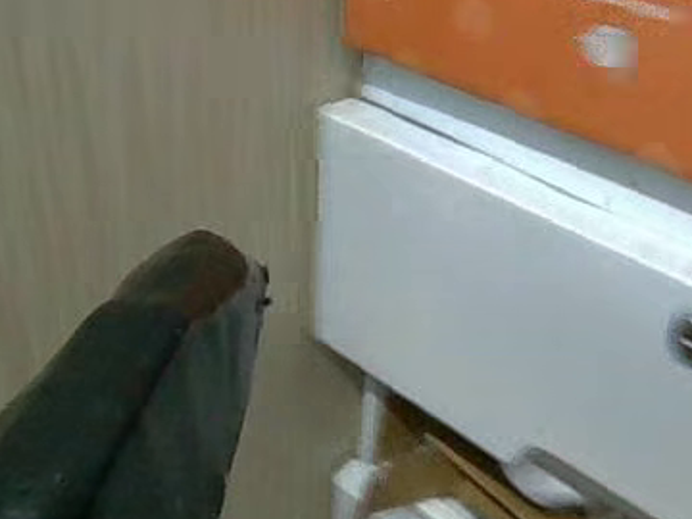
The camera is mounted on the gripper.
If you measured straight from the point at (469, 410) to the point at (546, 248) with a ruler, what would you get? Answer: Around 11.5 cm.
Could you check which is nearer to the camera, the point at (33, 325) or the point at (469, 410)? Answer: The point at (33, 325).
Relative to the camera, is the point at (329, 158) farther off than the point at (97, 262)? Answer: Yes.
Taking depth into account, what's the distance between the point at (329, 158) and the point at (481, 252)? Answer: 9.5 cm or so.
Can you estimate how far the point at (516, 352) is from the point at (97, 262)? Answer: Around 18.9 cm, point to point.
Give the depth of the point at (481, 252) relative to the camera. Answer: 35.2 cm, roughly.
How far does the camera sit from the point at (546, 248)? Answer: That's 32.5 cm.
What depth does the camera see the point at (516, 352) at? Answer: Somewhere near 36.3 cm.
